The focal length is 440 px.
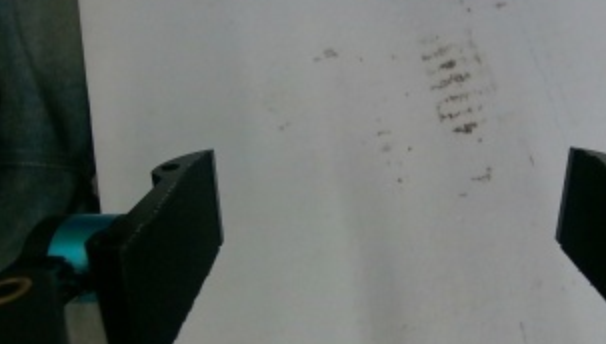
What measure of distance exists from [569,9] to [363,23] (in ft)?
0.484

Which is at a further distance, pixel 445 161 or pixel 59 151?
pixel 59 151

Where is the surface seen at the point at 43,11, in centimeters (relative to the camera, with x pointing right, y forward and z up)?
(-24.5, 42.5, 15.3)

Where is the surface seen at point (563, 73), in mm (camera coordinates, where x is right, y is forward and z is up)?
(178, 278, 68)

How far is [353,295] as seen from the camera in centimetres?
26.9

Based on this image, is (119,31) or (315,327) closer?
(315,327)

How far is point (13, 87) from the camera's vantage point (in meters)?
0.423

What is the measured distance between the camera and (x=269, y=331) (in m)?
0.270

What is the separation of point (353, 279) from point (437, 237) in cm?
5.9

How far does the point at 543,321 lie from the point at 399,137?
14.3cm

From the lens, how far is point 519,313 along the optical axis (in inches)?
10.21

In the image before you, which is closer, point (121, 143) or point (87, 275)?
point (87, 275)

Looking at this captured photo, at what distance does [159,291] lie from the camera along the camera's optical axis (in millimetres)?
78

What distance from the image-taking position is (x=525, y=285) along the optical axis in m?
0.261

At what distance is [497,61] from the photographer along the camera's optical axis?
0.283 meters

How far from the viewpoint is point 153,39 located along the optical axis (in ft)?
1.001

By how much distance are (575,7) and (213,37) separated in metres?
0.256

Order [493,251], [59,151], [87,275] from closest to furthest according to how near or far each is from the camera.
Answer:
[87,275] → [493,251] → [59,151]

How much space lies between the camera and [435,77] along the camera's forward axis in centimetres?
28.5

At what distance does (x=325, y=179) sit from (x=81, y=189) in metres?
0.276

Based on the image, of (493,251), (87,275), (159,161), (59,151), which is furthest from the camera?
(59,151)

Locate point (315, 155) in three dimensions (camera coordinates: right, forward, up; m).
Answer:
(0.008, 0.284, 0.011)

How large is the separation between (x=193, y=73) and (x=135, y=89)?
40 millimetres
